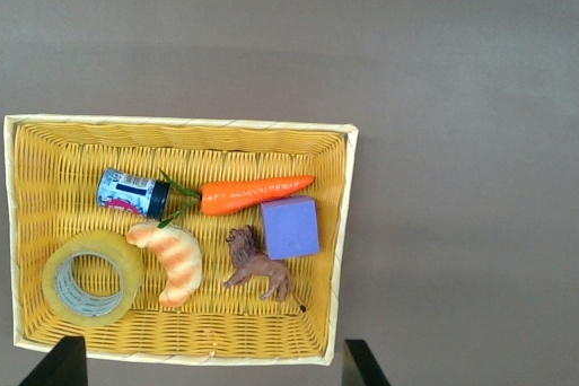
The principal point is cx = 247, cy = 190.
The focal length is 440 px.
Compute the position of the tape relative to the camera in centimetres. Axis convention: x right, y down, z forward.
=> (-20.8, 14.6, 54.1)
